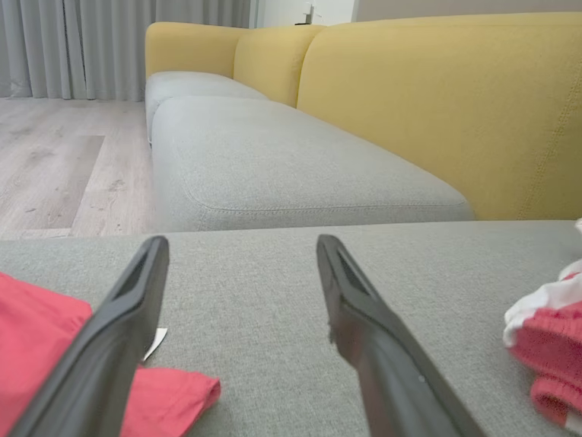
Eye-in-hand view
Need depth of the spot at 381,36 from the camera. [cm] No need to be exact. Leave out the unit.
112

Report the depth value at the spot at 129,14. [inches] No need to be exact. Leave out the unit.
119

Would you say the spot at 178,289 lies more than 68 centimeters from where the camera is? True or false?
false

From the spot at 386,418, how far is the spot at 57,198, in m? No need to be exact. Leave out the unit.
1.48

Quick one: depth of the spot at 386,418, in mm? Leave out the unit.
67

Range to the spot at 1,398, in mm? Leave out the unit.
140

